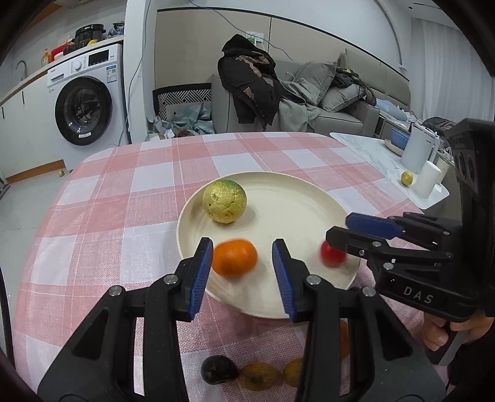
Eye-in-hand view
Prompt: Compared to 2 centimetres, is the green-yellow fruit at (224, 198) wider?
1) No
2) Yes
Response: 2) Yes

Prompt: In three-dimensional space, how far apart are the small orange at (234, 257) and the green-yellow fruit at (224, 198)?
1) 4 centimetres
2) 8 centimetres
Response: 2) 8 centimetres

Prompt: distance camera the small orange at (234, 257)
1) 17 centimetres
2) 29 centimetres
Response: 1) 17 centimetres

